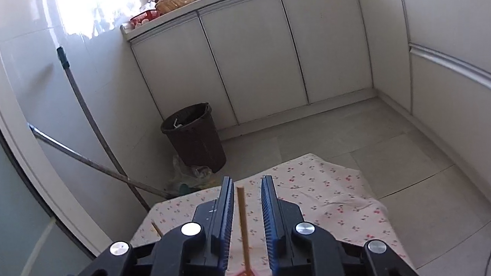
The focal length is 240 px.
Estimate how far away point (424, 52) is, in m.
0.635
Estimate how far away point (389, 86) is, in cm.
100.3
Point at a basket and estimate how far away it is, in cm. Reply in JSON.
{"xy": [167, 3], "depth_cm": 108.2}
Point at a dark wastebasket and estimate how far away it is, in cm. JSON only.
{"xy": [194, 140], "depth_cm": 101.9}
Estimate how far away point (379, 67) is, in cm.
104.7
